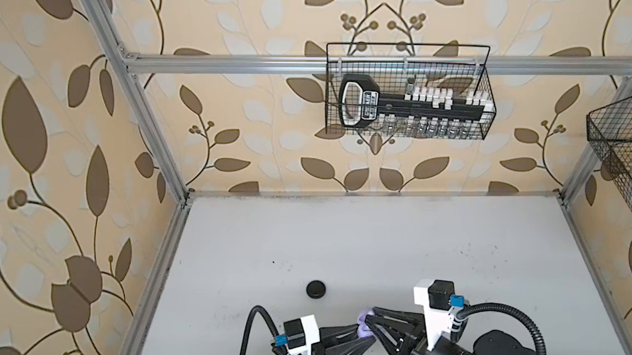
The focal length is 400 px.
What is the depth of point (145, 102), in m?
1.021
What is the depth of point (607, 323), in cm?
96.1
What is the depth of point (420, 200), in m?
1.211
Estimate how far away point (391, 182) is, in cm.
123.8
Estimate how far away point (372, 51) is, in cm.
92.1
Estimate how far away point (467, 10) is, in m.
0.855
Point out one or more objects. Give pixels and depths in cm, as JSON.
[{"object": "black round earbud case", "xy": [316, 289], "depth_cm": 101.0}, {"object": "black tool in basket", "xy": [361, 104], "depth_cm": 85.2}]
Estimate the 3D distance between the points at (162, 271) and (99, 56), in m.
0.533
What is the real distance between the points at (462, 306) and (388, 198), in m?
0.748
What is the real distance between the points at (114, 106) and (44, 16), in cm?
22.9
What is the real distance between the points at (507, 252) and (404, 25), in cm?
62.6
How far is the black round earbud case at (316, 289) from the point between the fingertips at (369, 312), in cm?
41.7
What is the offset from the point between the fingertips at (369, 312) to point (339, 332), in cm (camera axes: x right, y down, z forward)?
-4.7, 3.6, 2.5
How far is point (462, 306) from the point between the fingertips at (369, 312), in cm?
15.1
